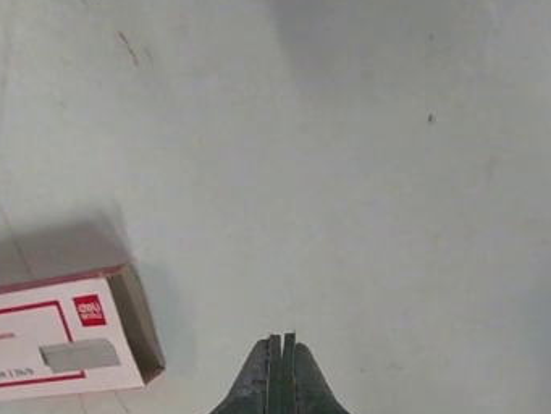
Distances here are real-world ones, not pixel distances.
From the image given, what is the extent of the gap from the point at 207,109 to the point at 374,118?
0.155 feet

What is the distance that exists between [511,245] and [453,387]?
4.5 centimetres

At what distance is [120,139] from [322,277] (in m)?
0.073

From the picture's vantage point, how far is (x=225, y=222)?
20.7cm

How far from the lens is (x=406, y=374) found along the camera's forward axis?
19.9 cm

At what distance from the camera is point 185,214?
0.210 metres

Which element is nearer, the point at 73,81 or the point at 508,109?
the point at 508,109

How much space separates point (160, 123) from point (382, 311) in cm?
8.4

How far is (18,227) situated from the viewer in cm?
23.0

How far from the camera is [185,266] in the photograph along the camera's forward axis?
21.4 centimetres

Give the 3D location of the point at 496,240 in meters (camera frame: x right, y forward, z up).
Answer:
(0.058, 0.182, -0.009)

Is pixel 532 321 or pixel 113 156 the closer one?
pixel 532 321

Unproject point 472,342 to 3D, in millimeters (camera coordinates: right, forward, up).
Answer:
(55, 191, -38)

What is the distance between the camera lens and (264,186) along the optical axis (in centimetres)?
20.0

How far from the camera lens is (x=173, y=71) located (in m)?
0.201

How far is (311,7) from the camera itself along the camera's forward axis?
0.606ft

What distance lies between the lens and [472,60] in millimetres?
175

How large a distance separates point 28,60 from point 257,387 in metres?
0.146

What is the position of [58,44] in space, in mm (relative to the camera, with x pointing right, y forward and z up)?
(-63, 210, 47)

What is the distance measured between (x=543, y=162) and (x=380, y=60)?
48mm

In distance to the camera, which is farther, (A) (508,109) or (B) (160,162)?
(B) (160,162)
